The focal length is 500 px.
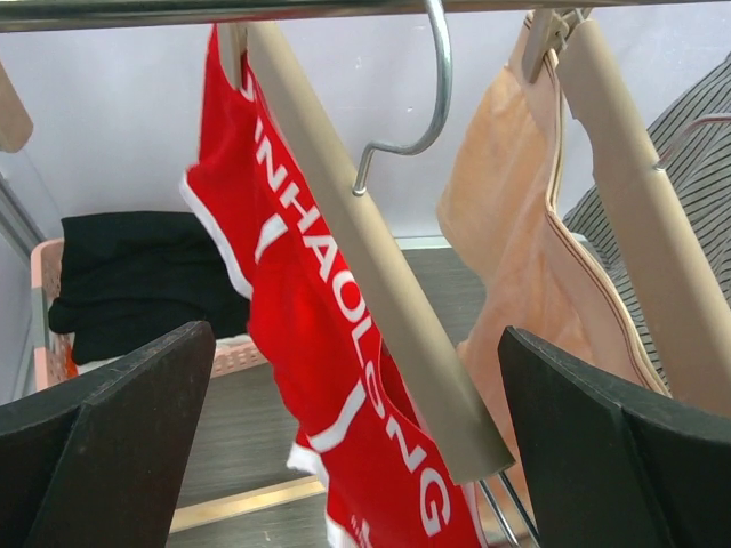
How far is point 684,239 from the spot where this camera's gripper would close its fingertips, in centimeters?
12.3

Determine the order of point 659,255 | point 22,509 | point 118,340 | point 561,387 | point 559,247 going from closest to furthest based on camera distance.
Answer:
1. point 22,509
2. point 561,387
3. point 659,255
4. point 559,247
5. point 118,340

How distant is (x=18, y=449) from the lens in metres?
0.06

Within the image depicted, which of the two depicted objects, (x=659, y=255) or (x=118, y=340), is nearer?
(x=659, y=255)

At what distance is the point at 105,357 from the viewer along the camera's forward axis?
562 mm

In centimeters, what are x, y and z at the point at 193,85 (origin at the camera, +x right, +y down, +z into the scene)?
(-18.1, -19.9, 51.7)

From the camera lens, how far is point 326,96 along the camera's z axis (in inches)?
21.77

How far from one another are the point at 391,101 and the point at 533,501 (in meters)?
0.52

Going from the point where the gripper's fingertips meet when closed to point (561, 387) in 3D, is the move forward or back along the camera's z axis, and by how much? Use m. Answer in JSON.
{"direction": "back", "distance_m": 0.045}

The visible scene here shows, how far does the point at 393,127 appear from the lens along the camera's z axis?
60.2cm

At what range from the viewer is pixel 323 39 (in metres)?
0.50

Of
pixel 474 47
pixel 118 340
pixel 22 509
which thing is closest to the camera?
pixel 22 509

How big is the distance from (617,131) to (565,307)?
8.3 centimetres

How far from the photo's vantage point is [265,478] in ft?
1.83

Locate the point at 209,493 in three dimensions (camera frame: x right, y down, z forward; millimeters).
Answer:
(-173, 244, 541)

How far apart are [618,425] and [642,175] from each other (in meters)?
0.14

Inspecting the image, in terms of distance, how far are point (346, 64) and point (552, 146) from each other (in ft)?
1.09

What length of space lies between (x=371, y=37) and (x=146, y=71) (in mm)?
231

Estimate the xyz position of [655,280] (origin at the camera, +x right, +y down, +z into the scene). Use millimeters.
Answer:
(107, 2, 182)

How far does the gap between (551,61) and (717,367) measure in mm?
170

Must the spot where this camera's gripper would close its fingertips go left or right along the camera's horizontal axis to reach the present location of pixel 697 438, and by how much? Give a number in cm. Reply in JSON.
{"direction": "right", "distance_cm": 4.7}

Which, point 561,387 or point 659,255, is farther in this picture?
point 659,255

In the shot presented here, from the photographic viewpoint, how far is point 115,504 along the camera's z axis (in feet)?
0.30

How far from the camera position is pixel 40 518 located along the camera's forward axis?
0.07m

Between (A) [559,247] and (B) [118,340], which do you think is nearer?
(A) [559,247]

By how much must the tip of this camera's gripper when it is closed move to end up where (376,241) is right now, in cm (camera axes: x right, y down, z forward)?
(0.7, -2.9, 0.5)

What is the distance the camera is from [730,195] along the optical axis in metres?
0.29
